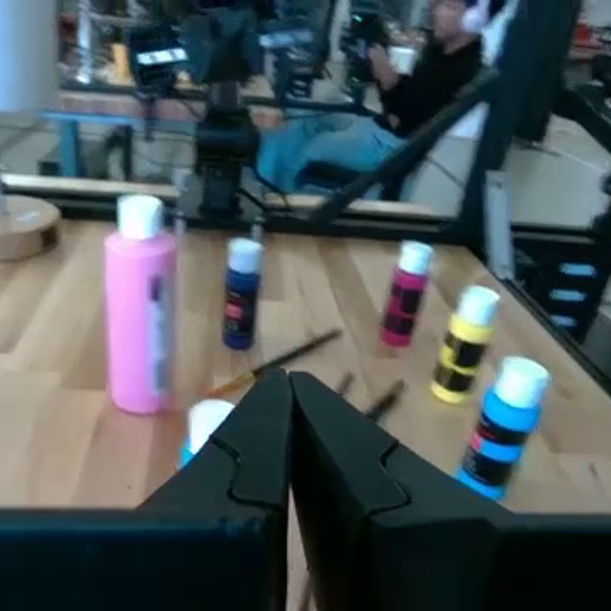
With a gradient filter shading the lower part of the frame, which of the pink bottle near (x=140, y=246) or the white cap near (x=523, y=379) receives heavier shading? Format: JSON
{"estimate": "the white cap"}
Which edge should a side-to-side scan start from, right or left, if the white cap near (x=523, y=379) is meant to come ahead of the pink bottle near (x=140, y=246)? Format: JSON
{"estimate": "right"}
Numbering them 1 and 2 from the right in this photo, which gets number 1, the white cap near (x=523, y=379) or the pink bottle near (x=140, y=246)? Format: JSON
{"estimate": "the white cap"}
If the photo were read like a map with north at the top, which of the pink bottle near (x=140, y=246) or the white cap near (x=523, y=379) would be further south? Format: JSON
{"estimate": "the white cap"}
